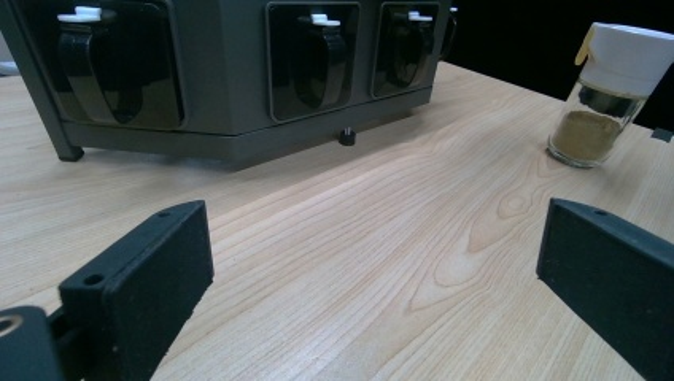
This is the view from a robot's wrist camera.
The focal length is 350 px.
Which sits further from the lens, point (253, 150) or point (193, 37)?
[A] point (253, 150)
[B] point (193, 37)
[A] point (253, 150)
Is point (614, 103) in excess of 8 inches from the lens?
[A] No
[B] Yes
[B] Yes
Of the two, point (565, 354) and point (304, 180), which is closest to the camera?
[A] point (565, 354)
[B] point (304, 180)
[A] point (565, 354)
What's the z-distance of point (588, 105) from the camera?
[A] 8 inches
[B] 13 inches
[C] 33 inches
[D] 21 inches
[B] 13 inches
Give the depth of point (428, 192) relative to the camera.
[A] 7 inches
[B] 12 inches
[B] 12 inches
